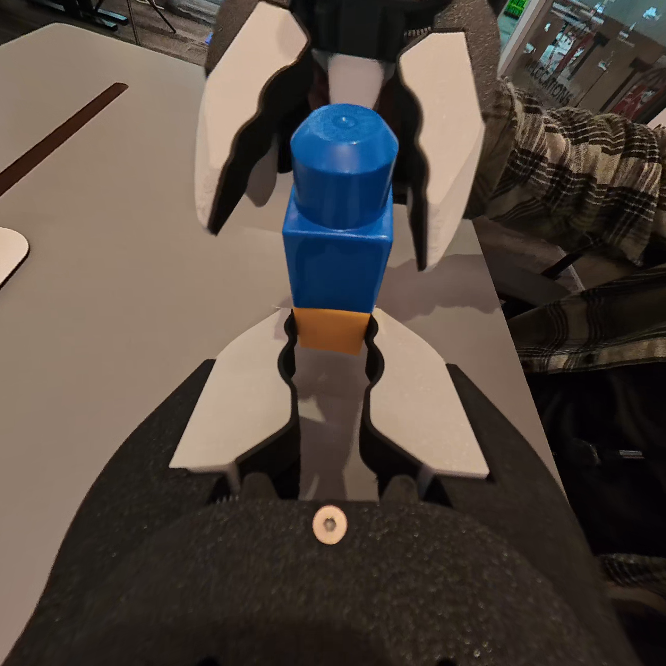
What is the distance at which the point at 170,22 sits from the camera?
8.037 ft

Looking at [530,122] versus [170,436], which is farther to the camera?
[530,122]

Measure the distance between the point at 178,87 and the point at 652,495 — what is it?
2.664ft

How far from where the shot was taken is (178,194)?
0.343m

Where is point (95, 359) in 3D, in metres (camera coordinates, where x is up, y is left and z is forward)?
(-0.022, 0.191, 0.225)

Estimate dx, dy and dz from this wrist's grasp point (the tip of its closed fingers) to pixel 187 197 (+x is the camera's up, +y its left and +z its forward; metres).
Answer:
(0.157, 0.178, 0.201)

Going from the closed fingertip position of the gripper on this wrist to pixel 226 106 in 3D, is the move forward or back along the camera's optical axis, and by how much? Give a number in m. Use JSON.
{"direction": "back", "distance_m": 0.044}

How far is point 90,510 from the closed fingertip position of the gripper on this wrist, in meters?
0.110

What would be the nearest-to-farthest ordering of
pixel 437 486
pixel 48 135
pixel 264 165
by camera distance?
1. pixel 437 486
2. pixel 264 165
3. pixel 48 135

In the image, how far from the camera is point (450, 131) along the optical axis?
0.097 metres

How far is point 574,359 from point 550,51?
4175 millimetres

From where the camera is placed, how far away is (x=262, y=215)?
0.359 metres

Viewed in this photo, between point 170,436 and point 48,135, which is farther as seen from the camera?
point 48,135

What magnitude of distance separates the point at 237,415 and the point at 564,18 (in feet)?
15.178

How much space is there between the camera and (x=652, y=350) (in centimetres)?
27.5

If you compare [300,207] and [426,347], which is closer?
[300,207]

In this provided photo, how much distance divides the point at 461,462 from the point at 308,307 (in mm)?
70

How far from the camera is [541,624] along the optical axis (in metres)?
0.040

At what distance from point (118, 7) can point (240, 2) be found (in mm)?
3830

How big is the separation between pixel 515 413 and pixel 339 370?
19.2 centimetres

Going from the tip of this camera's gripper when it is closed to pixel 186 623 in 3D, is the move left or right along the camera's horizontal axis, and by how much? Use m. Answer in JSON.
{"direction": "left", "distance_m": 0.020}

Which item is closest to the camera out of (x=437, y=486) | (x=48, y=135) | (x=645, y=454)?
(x=437, y=486)

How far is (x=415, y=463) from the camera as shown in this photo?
64 millimetres

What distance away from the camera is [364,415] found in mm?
75

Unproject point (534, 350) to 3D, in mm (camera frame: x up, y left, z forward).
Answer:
(-26, -300, 416)

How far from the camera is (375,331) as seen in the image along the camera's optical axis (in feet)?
0.365

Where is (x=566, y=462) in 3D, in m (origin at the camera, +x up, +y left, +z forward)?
(-0.140, -0.252, 0.301)
